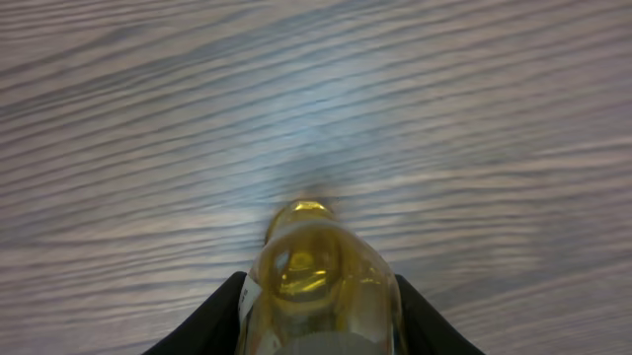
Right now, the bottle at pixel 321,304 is 0.7 inches from the gripper tips.
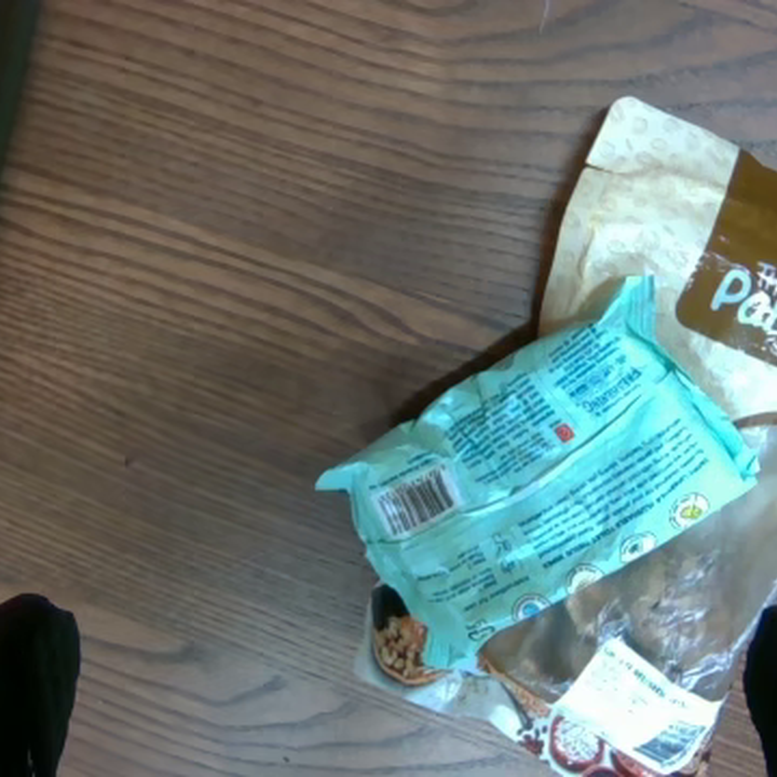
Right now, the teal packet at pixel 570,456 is 5.3 inches from the gripper tips.
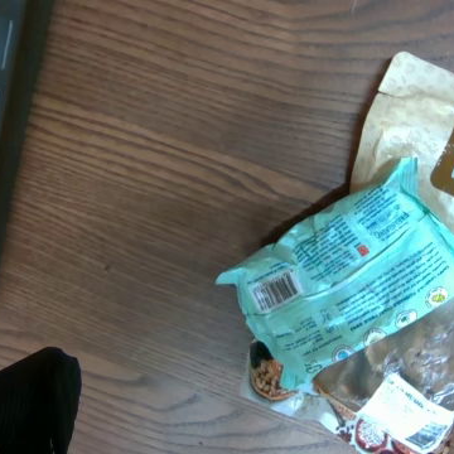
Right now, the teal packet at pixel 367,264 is 5.2 inches from the gripper tips.
